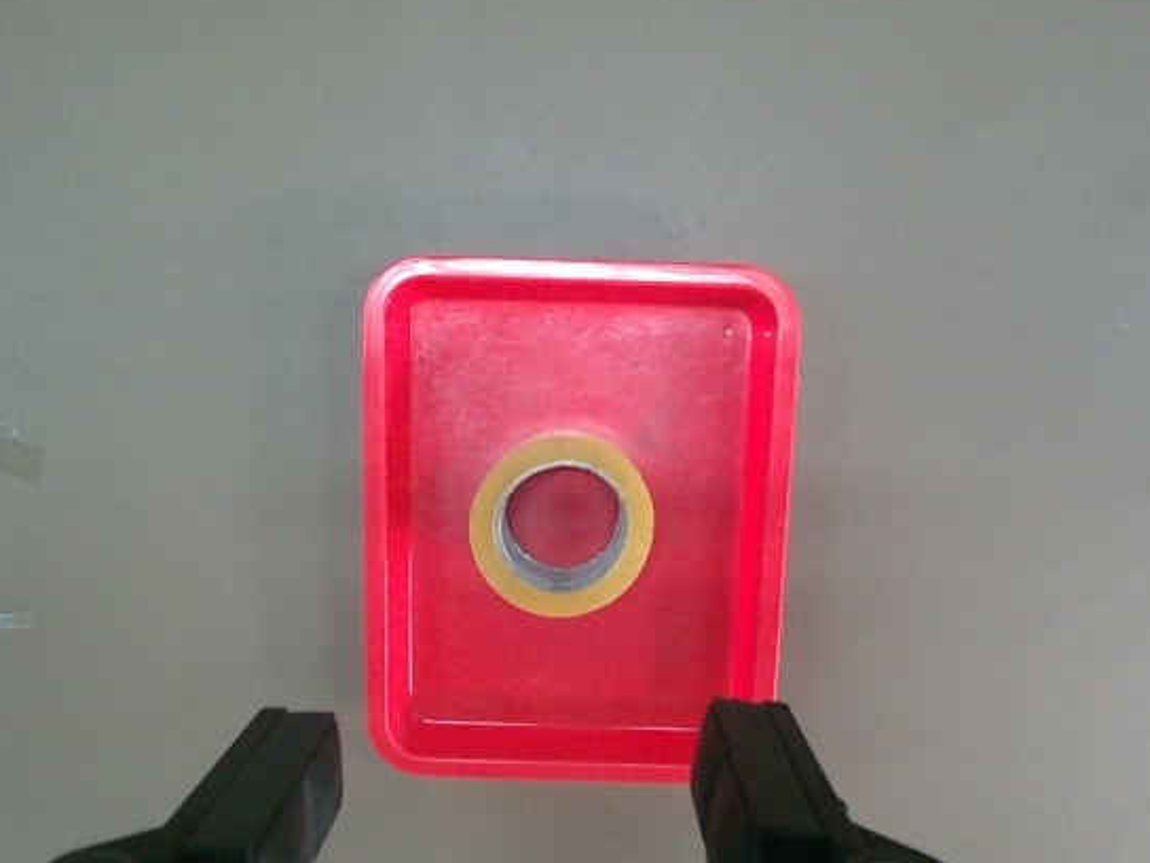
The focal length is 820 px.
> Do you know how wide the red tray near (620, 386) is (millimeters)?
265 mm or so.
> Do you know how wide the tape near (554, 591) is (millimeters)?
112 mm or so.
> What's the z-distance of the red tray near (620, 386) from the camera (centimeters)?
It's about 53.3 cm away.
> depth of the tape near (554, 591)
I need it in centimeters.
Roughly 50.5 cm from the viewpoint.
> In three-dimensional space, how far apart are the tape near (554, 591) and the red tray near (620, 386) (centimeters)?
Straight line: 13.8 cm.
